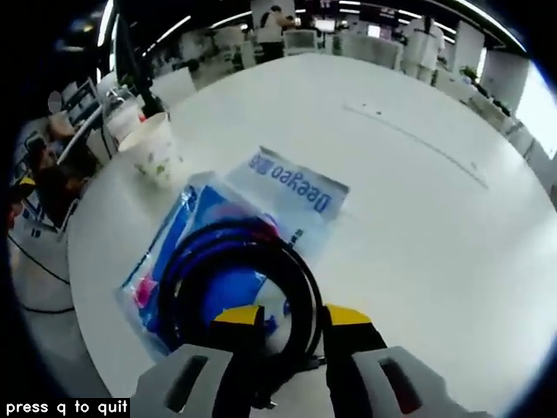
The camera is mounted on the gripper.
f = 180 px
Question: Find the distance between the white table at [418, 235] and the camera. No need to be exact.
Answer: 141 mm

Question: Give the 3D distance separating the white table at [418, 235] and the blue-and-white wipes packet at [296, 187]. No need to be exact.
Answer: 122 mm

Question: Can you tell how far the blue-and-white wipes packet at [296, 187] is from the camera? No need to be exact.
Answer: 152 mm

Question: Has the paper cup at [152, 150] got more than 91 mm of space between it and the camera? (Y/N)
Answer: Y

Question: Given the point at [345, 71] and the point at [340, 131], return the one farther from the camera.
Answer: The point at [345, 71]

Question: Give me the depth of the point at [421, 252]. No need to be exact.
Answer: 132 mm

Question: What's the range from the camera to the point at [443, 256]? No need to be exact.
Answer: 126 mm

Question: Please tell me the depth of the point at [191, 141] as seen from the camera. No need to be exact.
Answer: 248 mm

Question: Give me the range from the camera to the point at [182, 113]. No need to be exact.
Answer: 332 mm

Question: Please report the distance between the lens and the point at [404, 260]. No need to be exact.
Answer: 131 mm

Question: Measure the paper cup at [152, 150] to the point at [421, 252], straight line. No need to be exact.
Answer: 280 mm

